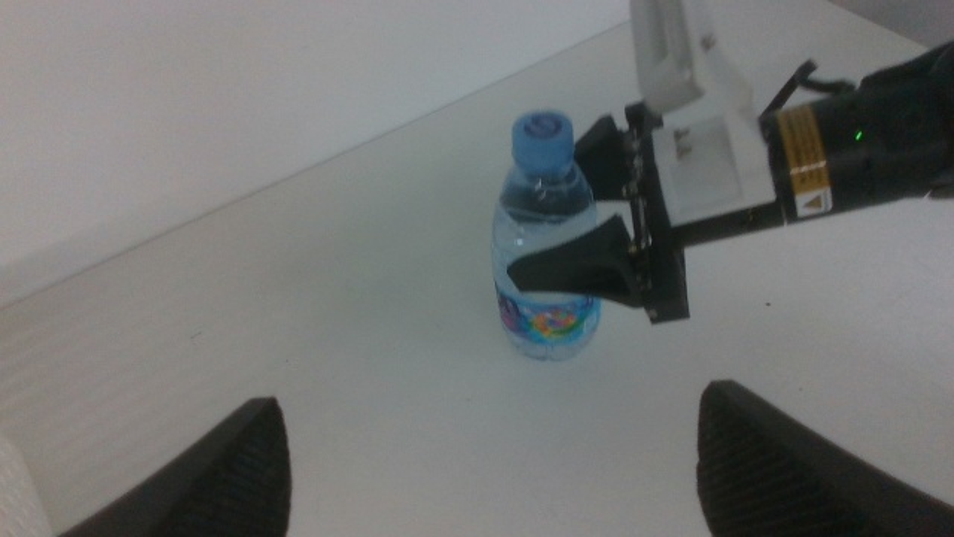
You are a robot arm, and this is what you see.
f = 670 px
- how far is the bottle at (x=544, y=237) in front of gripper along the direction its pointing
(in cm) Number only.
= 25.2
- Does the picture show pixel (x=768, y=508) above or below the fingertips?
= below
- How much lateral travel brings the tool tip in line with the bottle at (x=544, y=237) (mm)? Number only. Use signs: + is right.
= 35
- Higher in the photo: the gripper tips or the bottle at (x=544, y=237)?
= the bottle at (x=544, y=237)
